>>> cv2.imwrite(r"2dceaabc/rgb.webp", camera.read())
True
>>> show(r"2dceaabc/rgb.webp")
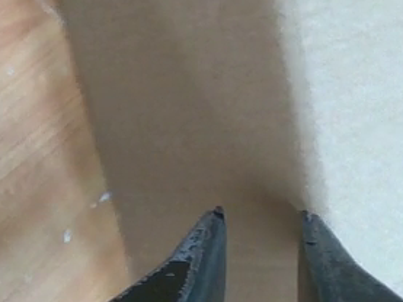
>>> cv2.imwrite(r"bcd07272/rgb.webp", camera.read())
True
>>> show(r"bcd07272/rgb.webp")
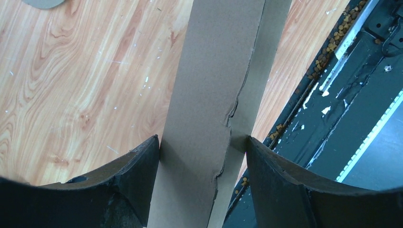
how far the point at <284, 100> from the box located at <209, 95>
23.7 centimetres
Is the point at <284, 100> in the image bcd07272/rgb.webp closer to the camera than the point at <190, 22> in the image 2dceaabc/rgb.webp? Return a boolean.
False
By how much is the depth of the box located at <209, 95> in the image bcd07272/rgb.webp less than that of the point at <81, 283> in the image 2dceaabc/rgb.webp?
5.4 centimetres
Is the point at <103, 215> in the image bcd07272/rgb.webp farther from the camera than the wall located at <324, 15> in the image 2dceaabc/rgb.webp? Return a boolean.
False
